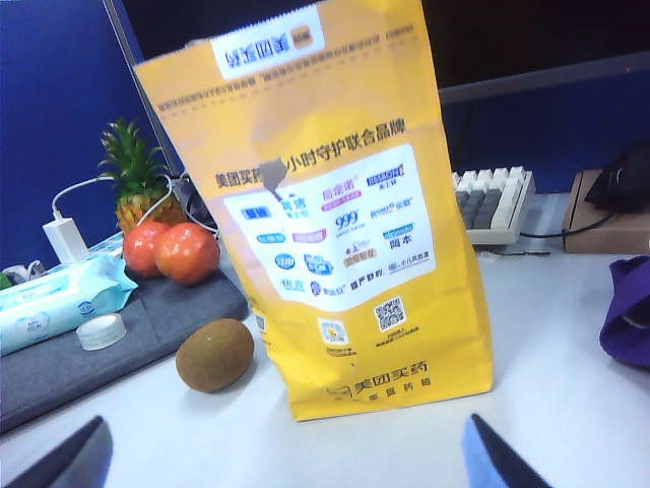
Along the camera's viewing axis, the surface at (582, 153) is 598 millimeters out.
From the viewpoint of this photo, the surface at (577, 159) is 604 millimeters away.
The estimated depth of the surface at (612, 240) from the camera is 463 millimeters.
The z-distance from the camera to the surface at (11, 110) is 728 millimeters.
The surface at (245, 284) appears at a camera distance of 328 millimeters.
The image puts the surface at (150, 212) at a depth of 698 millimeters.
